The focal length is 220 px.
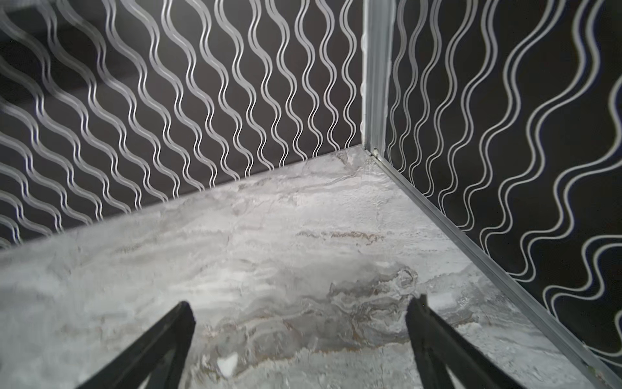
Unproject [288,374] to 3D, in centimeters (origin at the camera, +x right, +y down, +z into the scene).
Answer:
(-1.1, 16.4, 20.6)

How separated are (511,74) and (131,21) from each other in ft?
1.624

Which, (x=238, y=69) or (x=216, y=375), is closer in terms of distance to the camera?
(x=216, y=375)

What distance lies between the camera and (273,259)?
0.304m

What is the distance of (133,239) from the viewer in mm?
381

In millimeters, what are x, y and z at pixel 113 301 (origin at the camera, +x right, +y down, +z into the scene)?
(-254, 143, 295)

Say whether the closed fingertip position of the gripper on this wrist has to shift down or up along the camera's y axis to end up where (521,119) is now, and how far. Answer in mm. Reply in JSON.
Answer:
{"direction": "up", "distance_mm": 115}

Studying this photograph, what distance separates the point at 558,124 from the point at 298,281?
29.0 centimetres

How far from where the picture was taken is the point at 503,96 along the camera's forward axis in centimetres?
22.7

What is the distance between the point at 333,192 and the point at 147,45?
378mm

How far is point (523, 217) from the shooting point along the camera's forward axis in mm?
238

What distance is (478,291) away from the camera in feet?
0.753

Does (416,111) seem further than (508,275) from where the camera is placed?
Yes

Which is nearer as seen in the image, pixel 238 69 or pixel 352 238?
pixel 352 238

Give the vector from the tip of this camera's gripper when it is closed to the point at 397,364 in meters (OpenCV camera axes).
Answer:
(0.089, 0.100, 0.104)

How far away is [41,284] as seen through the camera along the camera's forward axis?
1.103 feet

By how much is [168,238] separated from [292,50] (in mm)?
379

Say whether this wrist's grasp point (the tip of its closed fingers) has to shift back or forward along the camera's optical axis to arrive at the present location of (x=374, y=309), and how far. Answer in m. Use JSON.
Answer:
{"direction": "forward", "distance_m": 0.140}

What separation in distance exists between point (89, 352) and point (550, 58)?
53.6cm

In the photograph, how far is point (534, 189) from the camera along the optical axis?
22.0cm

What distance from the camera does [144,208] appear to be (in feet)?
1.474

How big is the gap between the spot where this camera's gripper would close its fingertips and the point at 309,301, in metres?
0.175

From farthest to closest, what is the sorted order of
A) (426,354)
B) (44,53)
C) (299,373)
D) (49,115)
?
(49,115) → (44,53) → (299,373) → (426,354)

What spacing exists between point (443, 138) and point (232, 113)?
0.370m

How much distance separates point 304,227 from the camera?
33.8 cm

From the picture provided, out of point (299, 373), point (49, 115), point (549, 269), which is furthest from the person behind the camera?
point (49, 115)

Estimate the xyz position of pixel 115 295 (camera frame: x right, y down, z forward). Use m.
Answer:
(-0.256, 0.138, 0.302)
